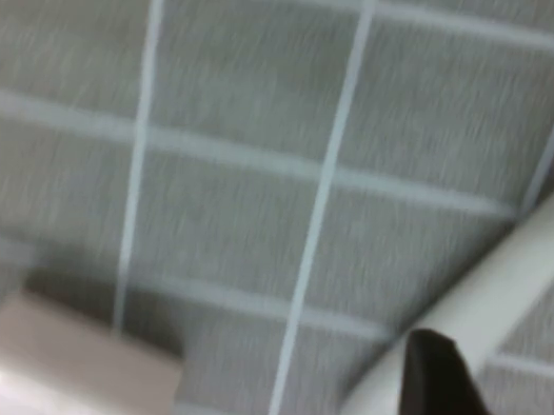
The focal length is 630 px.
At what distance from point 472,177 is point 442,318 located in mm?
42

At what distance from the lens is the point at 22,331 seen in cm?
18.0

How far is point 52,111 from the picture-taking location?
0.18 meters

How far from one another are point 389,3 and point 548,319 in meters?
0.11

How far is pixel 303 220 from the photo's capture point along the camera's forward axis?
0.19 meters

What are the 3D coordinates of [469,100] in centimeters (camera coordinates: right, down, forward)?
(5.2, -2.9, 17.5)

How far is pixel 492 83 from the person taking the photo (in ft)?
0.57

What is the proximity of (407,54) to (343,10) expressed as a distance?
21mm

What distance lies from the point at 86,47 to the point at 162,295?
0.257 feet

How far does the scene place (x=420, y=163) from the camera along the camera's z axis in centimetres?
18.2

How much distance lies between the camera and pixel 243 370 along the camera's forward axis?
8.23 inches

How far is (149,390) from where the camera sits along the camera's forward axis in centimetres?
18.4

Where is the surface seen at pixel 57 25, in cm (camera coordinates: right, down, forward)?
(-5.9, -4.9, 16.9)

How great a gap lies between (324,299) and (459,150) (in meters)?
0.06

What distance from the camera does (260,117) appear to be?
0.18m

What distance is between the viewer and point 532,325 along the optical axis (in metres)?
0.20

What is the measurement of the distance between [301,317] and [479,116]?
0.263 ft

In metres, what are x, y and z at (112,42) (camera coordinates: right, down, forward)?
(-0.045, -0.045, 0.170)
